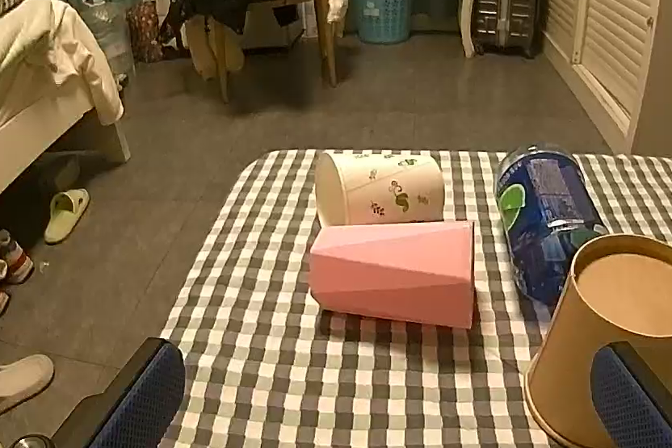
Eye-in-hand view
<question>What's the physical length of the pink box?</question>
<answer>approximately 4in</answer>
<question>How wide does the hand have to open to take the pink box?</question>
<answer>approximately 2in</answer>
<question>What distance separates the pink box seen at (402, 271) from the blue bottle seen at (546, 206)?</question>
<answer>approximately 4in</answer>
<question>How far away from the viewer does the blue bottle sit?</question>
<answer>approximately 12in</answer>
